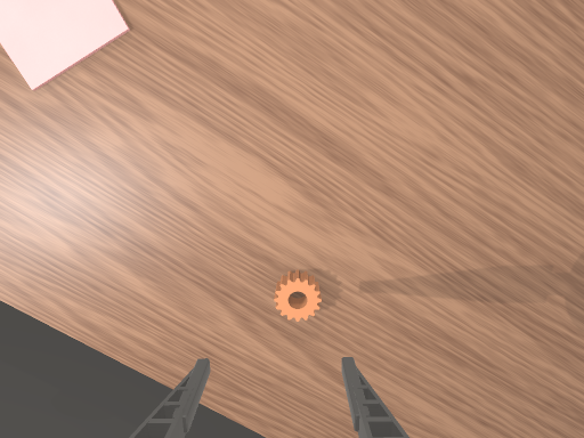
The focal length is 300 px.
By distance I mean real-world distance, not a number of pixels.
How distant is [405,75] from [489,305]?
18.5 centimetres

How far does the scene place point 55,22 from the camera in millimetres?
192

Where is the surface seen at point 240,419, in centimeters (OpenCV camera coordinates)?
(-4.6, 17.7, 26.6)

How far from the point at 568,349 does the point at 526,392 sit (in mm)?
50

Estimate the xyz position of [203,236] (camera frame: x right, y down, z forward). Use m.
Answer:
(-0.067, 0.013, 0.227)

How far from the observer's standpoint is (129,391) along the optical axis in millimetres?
539

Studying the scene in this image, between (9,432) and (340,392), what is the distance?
1.526 feet

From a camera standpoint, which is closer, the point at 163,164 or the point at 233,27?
the point at 233,27

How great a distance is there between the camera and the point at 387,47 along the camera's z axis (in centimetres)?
19.5

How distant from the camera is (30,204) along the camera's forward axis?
22.3 centimetres

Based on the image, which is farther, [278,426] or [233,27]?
[278,426]

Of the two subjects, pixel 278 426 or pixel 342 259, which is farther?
pixel 278 426

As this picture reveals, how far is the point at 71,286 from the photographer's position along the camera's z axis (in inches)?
9.38

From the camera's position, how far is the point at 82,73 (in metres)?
0.201

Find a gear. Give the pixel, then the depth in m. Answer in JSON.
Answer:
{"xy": [300, 303], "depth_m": 0.229}

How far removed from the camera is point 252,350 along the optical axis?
0.819 feet

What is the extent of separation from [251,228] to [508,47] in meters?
0.209

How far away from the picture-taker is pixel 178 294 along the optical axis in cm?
23.9
